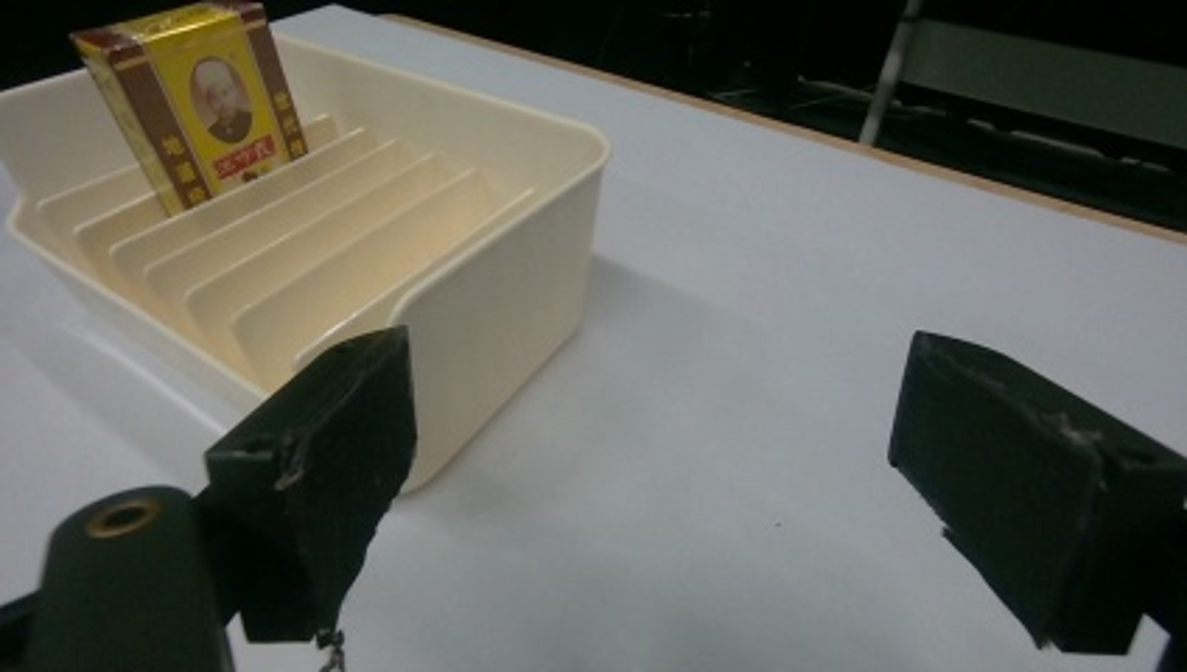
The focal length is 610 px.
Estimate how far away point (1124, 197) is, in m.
1.589
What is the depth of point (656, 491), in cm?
22.6
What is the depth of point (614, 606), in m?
0.195
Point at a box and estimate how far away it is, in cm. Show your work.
Pixel: (183, 63)
Edges: (122, 124), (276, 55)
Size in pixels = sqrt((276 - 122)^2 + (124 - 55)^2) = 169 px
Actual size: about 6.1 cm
Depth = focal length * actual size / size in pixels = 610 * 6.1 / 169 = 22.0 cm
